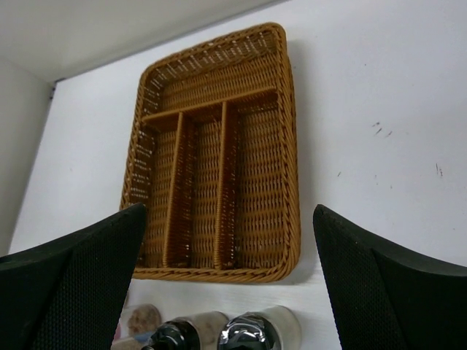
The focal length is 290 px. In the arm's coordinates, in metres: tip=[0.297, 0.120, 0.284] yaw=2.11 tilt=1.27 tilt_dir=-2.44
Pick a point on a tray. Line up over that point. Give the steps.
Tray: pixel (211, 162)
Spot straight below the gripper: (327, 253)
Gap right in the picture ≈ -0.175 m
Gap up in the picture ≈ 0.155 m
Picture right, in the arm's axes = (cos(yaw), sin(yaw)) = (cos(2.11), sin(2.11)) = (-0.513, 0.858)
Picture up, in the arm's axes = (-sin(yaw), cos(yaw)) = (-0.858, -0.513)
Move = gap right × picture right + gap up × picture up = -0.175 × (-0.513, 0.858) + 0.155 × (-0.858, -0.513) = (-0.043, -0.230) m
Target = tip + move = (0.297, 0.120) + (-0.043, -0.230) = (0.254, -0.110) m
Length of the move = √((-0.043)² + (-0.230)²) = 0.234 m
Lined up already (within 0.02 m)? 0.234 ≥ 0.02, so no
